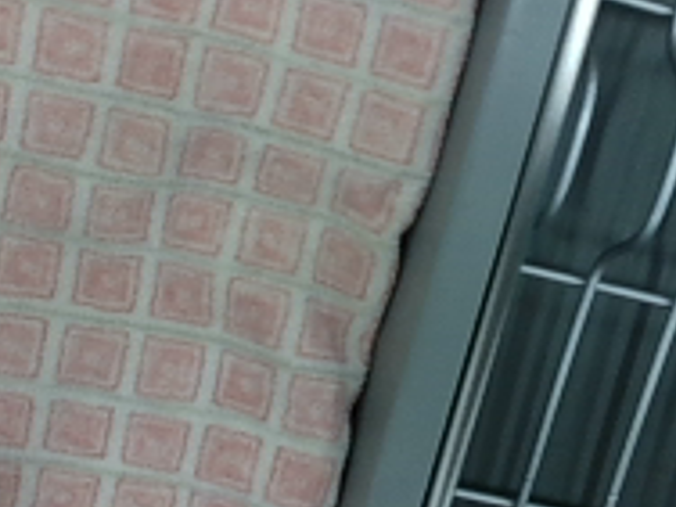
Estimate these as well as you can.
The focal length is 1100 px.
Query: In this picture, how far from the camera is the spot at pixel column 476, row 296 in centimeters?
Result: 29.0 cm.
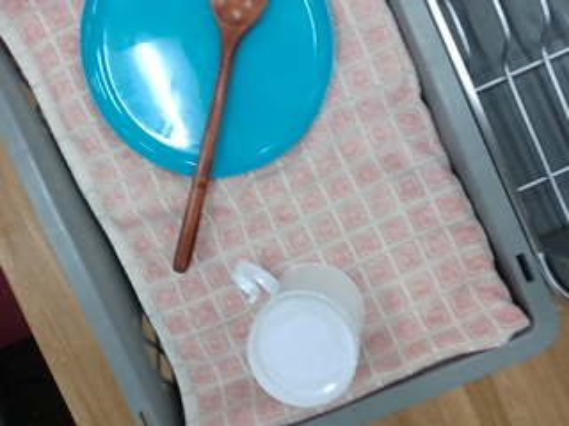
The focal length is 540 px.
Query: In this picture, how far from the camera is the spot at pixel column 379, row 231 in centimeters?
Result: 38.9 cm.
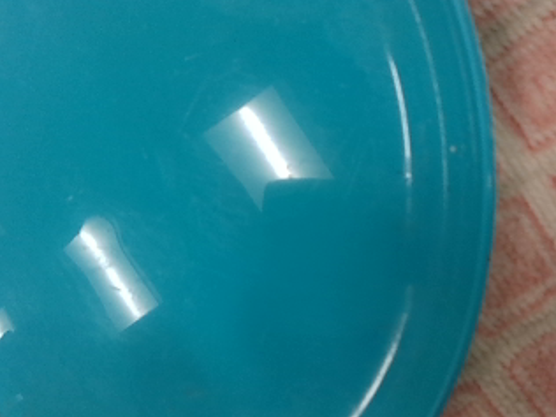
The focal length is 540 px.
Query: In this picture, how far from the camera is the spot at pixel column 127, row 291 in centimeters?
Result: 11.7 cm.
